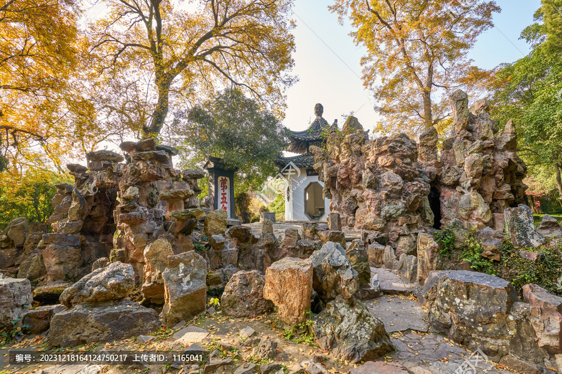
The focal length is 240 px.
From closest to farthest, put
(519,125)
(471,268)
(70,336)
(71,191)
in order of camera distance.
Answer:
(70,336)
(471,268)
(71,191)
(519,125)

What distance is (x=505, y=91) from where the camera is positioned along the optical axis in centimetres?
1282

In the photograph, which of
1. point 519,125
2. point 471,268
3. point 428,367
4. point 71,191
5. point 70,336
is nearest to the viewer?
point 428,367

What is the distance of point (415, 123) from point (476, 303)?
15238mm

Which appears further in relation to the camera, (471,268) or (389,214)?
(389,214)

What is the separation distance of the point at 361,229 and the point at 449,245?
4006 mm

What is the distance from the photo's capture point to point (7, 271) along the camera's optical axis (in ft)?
20.0

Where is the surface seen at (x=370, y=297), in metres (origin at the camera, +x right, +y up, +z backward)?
(1.82, -2.24, -4.85)

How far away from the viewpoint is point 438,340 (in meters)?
3.36

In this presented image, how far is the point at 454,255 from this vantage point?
5.60 metres

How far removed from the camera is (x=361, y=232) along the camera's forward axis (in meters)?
8.94

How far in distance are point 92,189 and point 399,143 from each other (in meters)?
10.4

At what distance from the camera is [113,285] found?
3.74 meters

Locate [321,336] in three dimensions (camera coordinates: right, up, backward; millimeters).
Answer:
(543, -1986, -3164)

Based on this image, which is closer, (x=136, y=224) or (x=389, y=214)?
(x=136, y=224)

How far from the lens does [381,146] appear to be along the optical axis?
9.63 meters

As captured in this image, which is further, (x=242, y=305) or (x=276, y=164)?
(x=276, y=164)

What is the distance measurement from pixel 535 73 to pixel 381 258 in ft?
43.4

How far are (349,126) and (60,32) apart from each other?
11533mm

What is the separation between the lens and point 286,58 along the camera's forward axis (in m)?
12.9

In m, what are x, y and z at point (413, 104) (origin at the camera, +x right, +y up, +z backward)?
(8.55, 5.35, -15.42)

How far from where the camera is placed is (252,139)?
1406 centimetres

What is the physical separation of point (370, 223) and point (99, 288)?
817 centimetres
